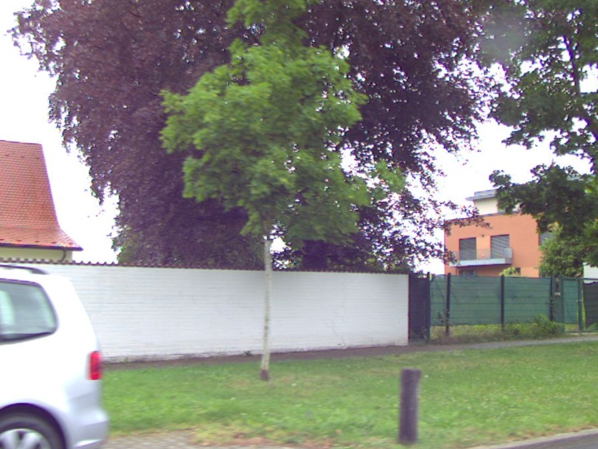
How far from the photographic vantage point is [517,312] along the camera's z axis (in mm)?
22004

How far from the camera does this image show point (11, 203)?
28.4 m

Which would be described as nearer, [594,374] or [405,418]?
[405,418]

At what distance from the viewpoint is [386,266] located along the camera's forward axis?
19431mm

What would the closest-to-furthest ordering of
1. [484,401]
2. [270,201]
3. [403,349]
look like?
1. [484,401]
2. [270,201]
3. [403,349]

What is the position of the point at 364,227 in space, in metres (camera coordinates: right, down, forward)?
(1.61, 0.09, 17.27)

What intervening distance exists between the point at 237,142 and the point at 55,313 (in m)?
5.27

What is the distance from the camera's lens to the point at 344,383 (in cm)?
987

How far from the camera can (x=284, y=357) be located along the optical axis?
13.1 meters

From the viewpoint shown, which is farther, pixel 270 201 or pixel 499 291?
pixel 499 291

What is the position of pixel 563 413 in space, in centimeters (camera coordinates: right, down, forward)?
(295, 208, 777)

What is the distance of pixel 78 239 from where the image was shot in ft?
87.8

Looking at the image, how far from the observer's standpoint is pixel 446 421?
7.16 m

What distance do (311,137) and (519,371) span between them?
5457 mm

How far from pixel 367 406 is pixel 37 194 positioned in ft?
84.4

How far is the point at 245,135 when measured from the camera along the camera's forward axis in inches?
373

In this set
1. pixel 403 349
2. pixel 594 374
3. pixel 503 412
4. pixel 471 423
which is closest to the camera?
pixel 471 423

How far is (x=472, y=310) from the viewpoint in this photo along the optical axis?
67.5 ft

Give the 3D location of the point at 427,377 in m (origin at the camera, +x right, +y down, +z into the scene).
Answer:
(2.04, 2.36, 10.74)

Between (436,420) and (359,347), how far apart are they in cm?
923

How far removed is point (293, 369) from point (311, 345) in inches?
211

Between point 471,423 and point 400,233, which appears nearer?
point 471,423

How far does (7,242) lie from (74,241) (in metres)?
2.82
